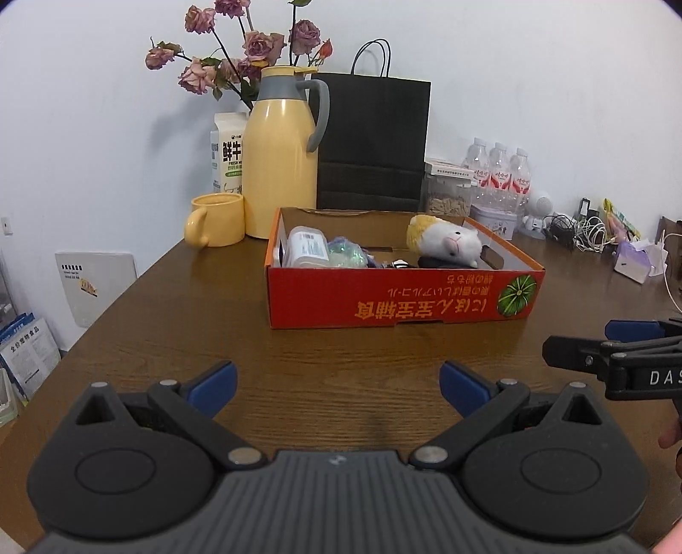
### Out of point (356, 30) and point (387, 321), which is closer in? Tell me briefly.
The closer one is point (387, 321).

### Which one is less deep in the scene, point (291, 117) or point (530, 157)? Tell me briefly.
Should be point (291, 117).

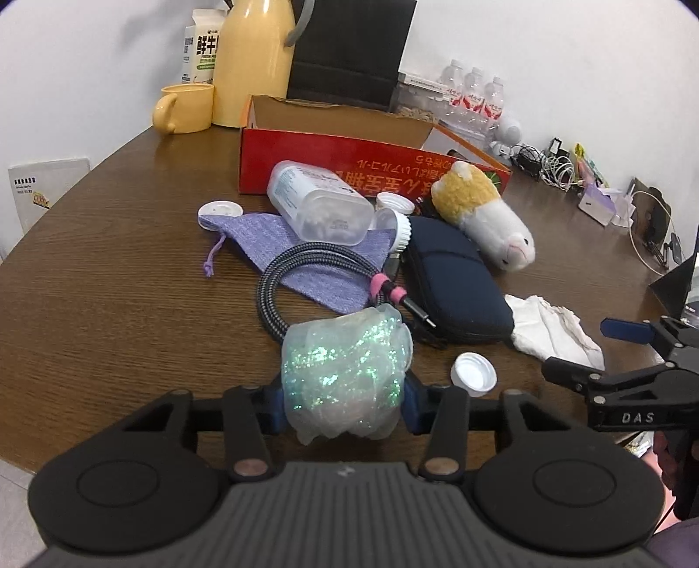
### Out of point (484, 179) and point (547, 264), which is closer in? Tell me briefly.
The closer one is point (484, 179).

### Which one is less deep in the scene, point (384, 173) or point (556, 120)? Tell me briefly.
Should be point (384, 173).

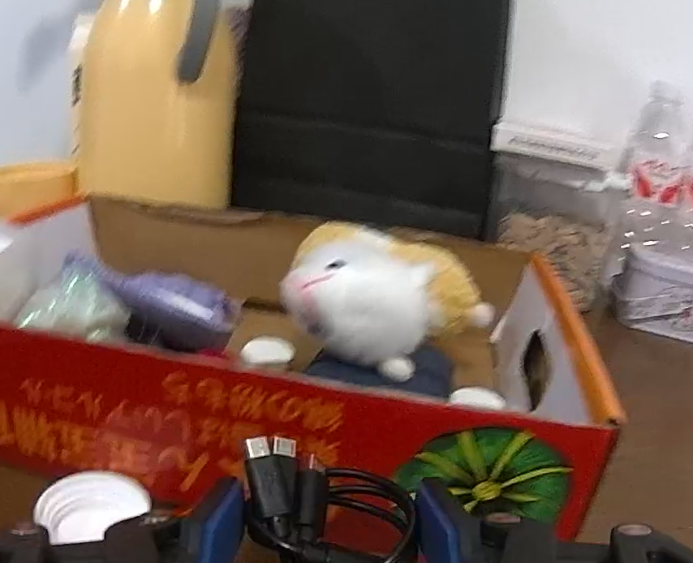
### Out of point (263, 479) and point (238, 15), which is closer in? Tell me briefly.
The closer one is point (263, 479).

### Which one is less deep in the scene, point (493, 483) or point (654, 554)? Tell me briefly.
Should be point (654, 554).

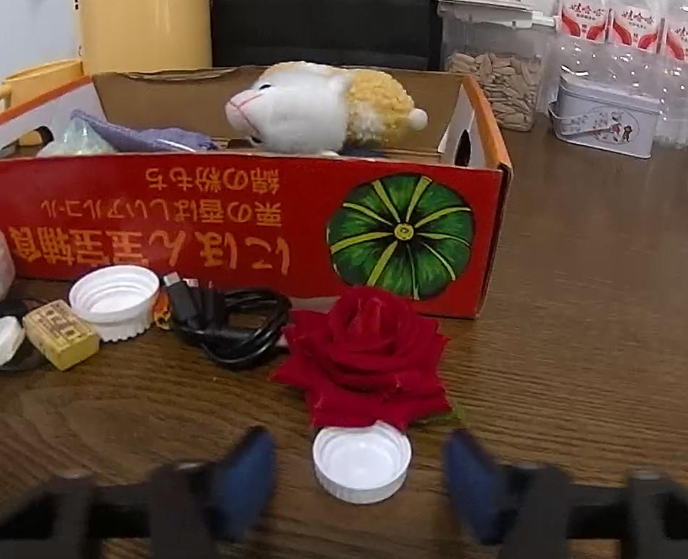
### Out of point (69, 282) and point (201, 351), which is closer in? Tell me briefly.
The closer one is point (201, 351).

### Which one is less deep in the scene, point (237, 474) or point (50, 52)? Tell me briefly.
Should be point (237, 474).

